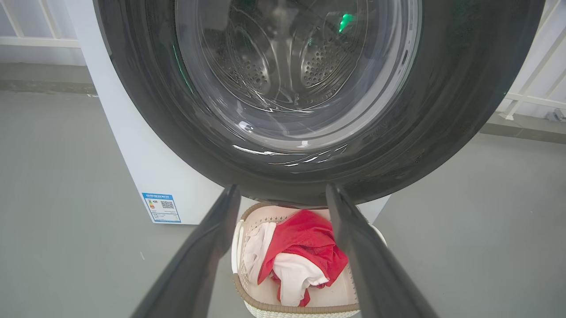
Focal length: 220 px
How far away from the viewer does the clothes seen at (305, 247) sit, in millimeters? About 452 mm from the camera.
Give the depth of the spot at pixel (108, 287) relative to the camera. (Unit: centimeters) Around 41.8 cm.
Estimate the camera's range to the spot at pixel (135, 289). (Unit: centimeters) Looks like 42.6 cm.
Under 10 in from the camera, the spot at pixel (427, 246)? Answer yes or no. No.
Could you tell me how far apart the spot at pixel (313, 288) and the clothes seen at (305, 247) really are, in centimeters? My estimate is 12.4 cm.
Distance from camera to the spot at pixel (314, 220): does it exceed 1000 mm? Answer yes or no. No.
